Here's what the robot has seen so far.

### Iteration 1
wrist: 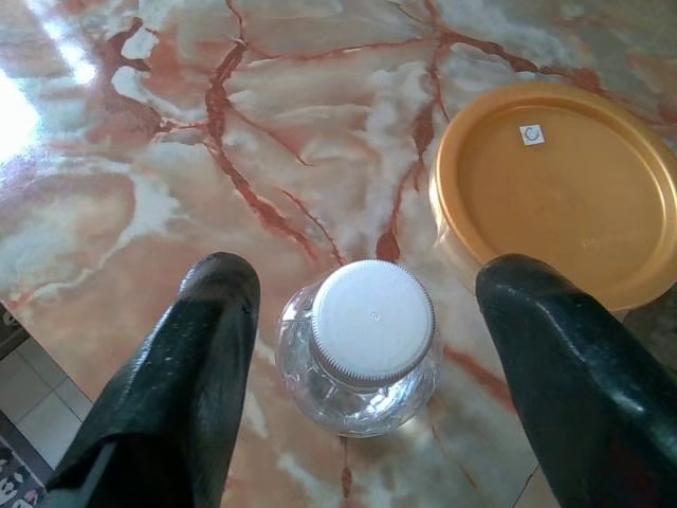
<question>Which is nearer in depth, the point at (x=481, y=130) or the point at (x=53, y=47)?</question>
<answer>The point at (x=481, y=130)</answer>

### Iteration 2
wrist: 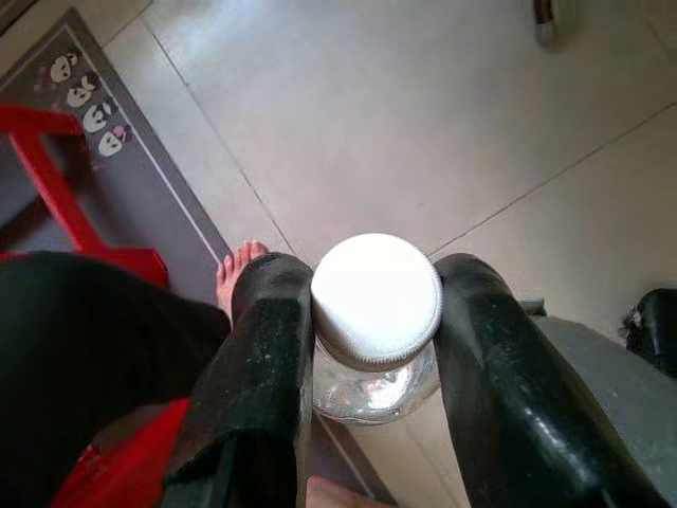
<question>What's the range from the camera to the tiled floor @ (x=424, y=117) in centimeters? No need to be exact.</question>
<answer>About 65 cm</answer>

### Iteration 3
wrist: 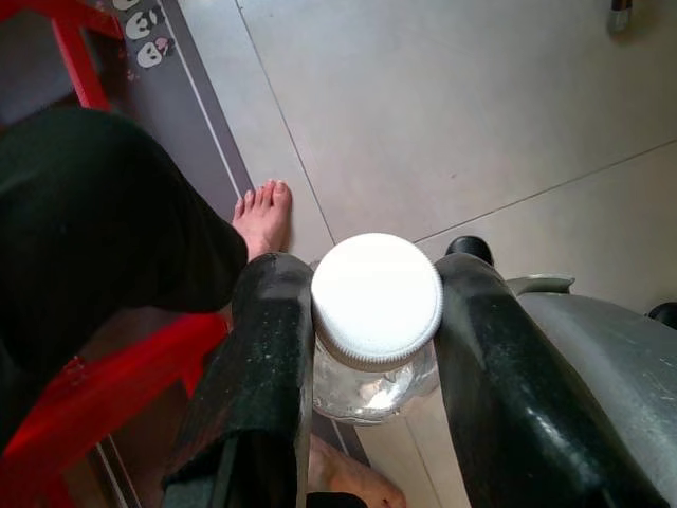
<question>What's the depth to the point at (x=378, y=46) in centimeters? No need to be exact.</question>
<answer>About 65 cm</answer>
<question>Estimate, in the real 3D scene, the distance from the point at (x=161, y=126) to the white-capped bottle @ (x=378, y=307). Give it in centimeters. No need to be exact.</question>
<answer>About 74 cm</answer>

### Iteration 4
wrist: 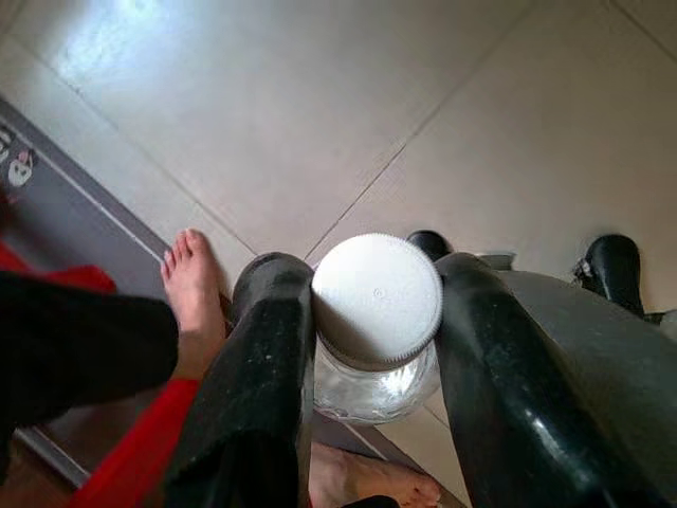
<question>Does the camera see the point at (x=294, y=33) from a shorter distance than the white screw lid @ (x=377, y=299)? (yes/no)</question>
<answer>No</answer>
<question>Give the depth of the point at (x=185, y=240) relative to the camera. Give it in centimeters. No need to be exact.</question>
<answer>About 70 cm</answer>
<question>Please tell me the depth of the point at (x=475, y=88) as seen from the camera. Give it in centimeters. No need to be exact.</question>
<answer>About 60 cm</answer>
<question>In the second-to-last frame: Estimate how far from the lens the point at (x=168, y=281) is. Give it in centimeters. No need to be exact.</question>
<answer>About 33 cm</answer>
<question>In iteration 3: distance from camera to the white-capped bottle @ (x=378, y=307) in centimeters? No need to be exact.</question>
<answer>About 8 cm</answer>
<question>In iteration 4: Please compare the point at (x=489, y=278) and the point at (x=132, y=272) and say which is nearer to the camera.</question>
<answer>The point at (x=489, y=278)</answer>
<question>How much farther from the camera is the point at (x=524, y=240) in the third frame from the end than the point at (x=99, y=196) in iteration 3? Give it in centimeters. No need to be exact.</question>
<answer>39 cm</answer>
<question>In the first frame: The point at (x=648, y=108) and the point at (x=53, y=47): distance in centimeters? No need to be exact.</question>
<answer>About 44 cm</answer>
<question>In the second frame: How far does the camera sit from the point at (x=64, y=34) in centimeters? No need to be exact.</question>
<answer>About 73 cm</answer>
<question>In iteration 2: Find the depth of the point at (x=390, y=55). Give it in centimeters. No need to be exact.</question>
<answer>About 65 cm</answer>
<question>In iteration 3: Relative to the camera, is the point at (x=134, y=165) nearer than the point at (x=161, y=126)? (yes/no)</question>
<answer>Yes</answer>
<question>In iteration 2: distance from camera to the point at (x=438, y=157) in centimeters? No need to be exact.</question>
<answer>About 65 cm</answer>
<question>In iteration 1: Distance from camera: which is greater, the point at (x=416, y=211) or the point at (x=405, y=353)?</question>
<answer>The point at (x=416, y=211)</answer>
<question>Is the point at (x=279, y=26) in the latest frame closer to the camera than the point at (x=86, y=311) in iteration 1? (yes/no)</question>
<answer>No</answer>
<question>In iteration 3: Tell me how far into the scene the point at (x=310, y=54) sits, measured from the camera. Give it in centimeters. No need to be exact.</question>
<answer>About 67 cm</answer>
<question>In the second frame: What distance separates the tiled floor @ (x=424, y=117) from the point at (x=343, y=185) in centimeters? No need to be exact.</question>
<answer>About 16 cm</answer>
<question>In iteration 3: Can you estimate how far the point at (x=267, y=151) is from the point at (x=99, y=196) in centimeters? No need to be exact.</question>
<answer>About 47 cm</answer>
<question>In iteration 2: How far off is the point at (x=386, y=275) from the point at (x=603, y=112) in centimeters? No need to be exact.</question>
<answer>About 66 cm</answer>
